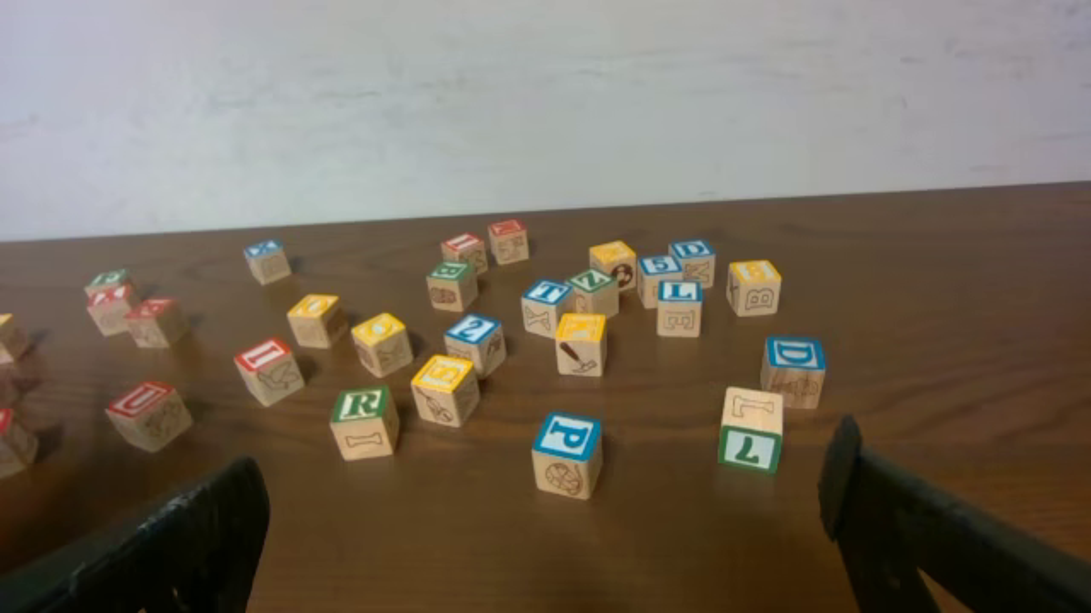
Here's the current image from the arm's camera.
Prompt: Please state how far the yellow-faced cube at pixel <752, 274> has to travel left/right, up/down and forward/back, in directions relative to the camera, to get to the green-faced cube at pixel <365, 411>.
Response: Left by 25.6 centimeters; down by 8.3 centimeters; back by 8.7 centimeters

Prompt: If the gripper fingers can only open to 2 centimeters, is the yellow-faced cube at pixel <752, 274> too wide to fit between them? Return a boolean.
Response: True

